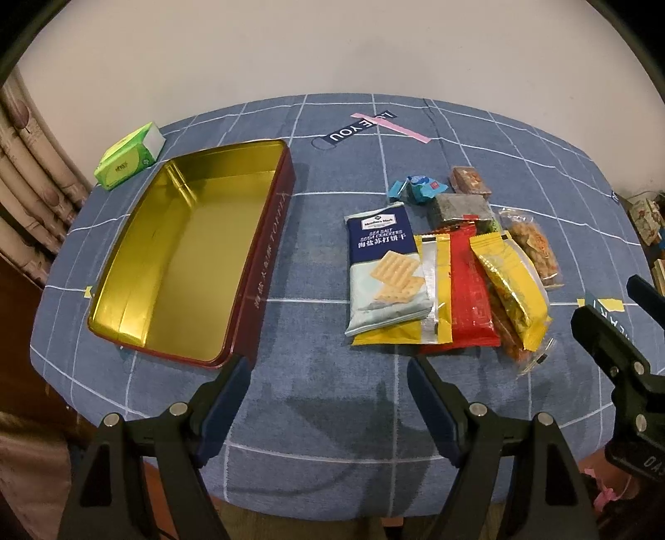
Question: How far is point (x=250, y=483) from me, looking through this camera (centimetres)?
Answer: 14.3 cm.

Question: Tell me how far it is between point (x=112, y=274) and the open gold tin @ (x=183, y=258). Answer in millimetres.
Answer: 85 mm.

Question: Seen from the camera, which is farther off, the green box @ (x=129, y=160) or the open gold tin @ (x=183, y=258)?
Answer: The green box.

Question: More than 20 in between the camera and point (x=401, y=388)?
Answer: No.

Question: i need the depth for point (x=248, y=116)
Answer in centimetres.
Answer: 37.3 cm.

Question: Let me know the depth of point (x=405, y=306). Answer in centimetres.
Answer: 15.5 cm.

